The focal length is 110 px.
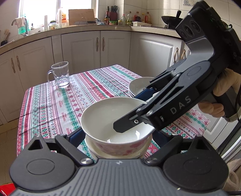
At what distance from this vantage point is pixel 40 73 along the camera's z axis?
31.84 inches

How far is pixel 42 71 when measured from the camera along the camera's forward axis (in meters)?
0.81

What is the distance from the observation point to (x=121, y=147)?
117 mm

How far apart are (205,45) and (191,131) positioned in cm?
25.3

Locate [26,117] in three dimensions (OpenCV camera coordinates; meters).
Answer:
(-0.323, 0.053, 0.285)

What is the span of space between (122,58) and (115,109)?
115.7cm

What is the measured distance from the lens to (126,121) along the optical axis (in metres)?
0.13

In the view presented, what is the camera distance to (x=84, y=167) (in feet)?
0.17

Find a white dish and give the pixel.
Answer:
[93,149]

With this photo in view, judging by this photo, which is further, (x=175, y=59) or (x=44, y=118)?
(x=175, y=59)

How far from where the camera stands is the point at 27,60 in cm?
67.0

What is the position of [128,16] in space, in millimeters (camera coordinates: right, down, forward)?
(114, -1116, 1168)

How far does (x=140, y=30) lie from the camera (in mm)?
939

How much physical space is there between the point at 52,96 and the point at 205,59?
469mm

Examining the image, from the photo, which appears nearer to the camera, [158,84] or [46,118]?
[158,84]

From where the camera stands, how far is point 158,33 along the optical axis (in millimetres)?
816

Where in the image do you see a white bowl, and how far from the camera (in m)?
(105, 117), 0.192 m

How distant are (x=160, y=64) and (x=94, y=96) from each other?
2.582 feet

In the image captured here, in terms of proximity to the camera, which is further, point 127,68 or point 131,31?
point 127,68
